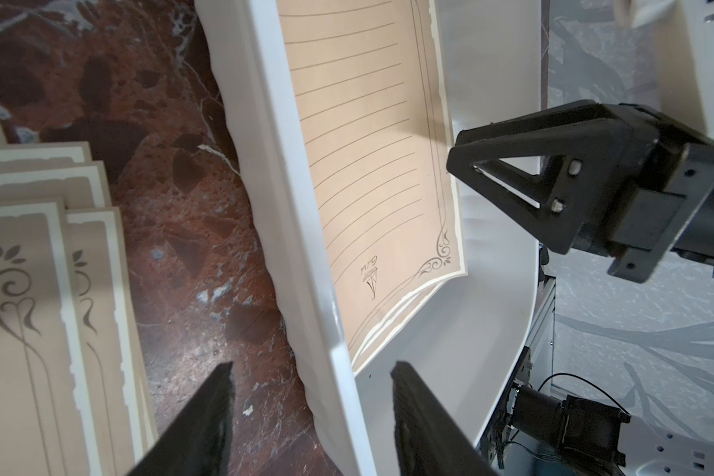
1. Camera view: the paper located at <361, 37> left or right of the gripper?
right
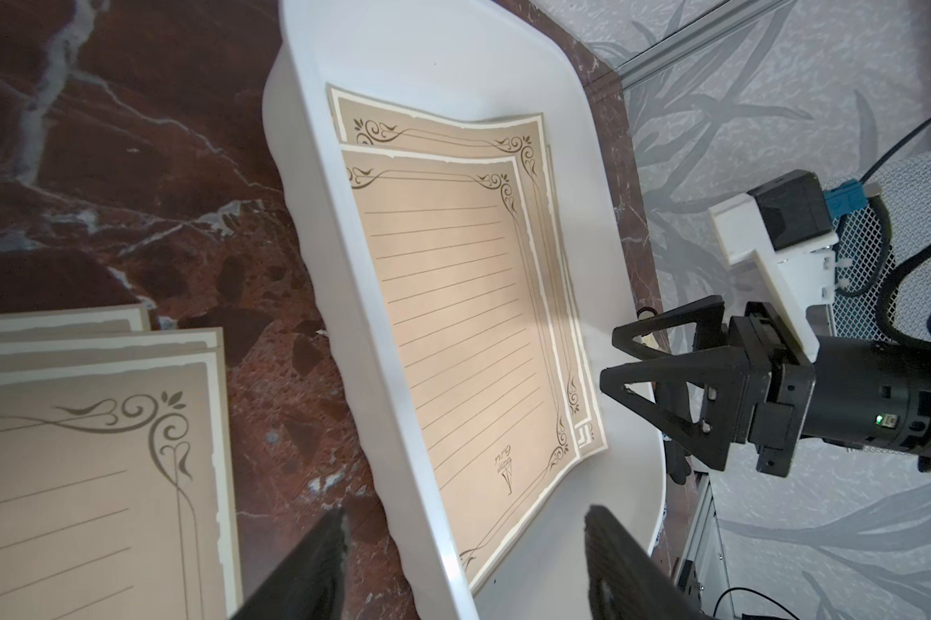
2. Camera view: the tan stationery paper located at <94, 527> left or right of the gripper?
left
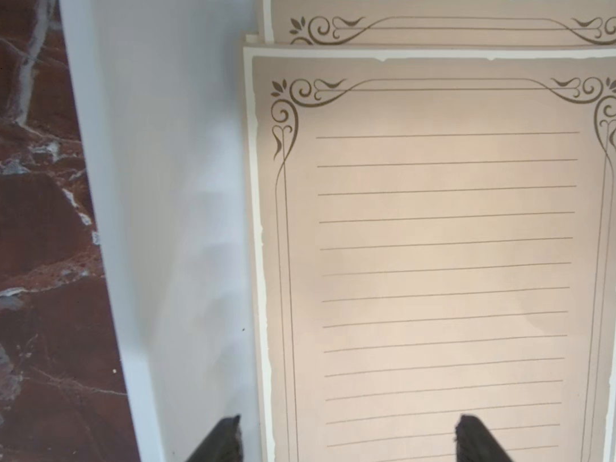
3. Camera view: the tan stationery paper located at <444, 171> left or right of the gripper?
right
